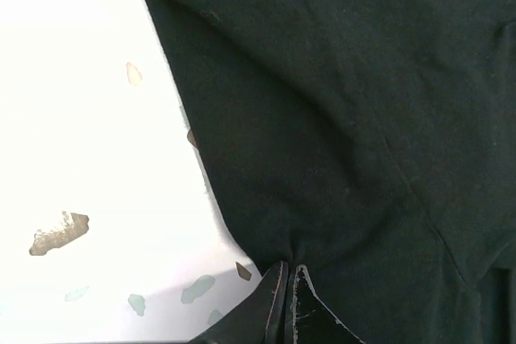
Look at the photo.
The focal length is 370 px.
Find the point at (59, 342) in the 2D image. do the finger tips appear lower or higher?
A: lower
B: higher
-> B
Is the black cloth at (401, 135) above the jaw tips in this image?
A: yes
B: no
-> A
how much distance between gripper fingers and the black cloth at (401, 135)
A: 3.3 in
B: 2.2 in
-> A
